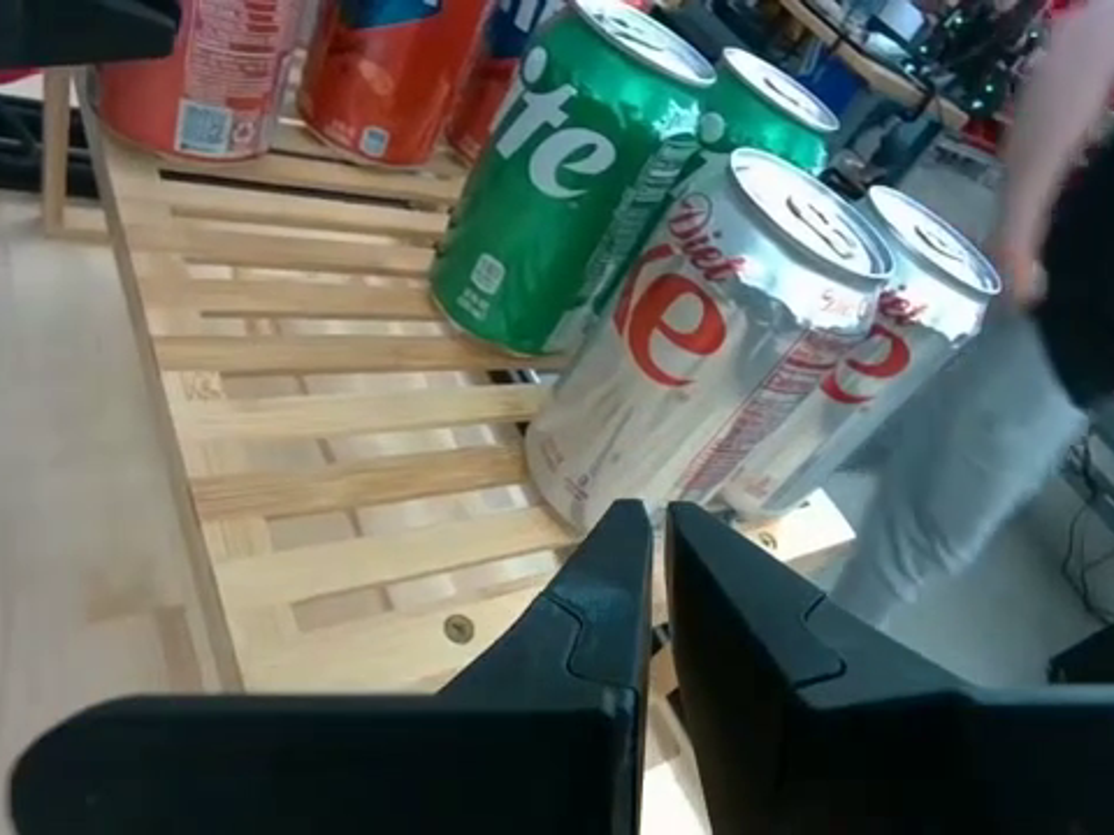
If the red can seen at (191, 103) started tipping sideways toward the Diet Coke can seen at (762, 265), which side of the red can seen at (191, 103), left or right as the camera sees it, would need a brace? right
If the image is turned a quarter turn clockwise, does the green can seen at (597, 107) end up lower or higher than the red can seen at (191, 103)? lower
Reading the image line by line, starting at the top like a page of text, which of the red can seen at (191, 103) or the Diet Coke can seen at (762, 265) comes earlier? the red can
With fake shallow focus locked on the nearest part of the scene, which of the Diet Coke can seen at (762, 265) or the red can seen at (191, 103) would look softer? the red can
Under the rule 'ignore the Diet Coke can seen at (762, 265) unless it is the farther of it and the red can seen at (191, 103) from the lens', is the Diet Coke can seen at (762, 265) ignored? yes
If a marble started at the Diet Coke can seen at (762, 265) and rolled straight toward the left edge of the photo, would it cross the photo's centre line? yes
